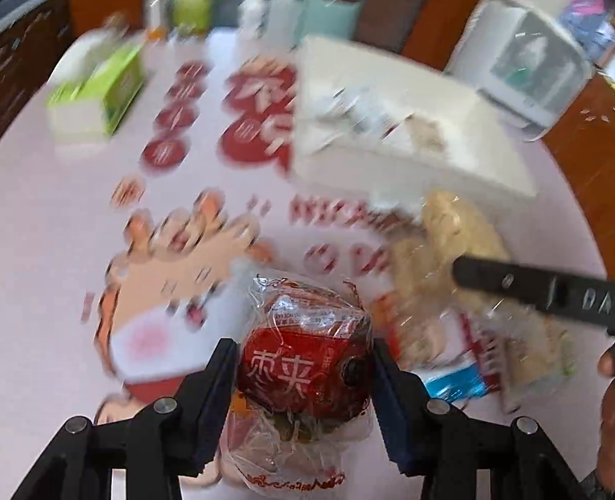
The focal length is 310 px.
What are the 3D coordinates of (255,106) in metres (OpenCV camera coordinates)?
(-0.070, -0.199, 0.398)

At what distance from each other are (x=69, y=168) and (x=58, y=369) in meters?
0.23

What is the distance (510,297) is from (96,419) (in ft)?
0.96

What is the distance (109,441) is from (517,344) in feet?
1.21

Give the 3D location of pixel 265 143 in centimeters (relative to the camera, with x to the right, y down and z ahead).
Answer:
(-5.0, -12.9, 36.3)

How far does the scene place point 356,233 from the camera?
0.33 meters

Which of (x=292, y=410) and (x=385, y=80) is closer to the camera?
(x=292, y=410)

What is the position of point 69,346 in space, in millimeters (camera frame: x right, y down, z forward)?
(-202, 79, 200)

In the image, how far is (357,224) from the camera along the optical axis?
33.2 cm

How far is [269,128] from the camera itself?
379 millimetres

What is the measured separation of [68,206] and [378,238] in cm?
33.9

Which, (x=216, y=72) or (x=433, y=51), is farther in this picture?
(x=433, y=51)

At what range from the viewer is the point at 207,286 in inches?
10.23

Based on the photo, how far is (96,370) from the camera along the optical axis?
19.8 centimetres

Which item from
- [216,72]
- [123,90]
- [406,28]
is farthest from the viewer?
[406,28]

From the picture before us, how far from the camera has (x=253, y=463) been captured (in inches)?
3.84

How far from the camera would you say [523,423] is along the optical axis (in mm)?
57

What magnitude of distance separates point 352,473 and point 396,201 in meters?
0.28

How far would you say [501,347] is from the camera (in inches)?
11.68

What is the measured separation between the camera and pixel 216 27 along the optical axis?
1.736 feet

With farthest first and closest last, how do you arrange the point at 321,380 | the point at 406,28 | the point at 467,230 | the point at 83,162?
the point at 406,28
the point at 83,162
the point at 467,230
the point at 321,380

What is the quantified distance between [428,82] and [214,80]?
0.34m

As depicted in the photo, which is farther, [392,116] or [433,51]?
[433,51]
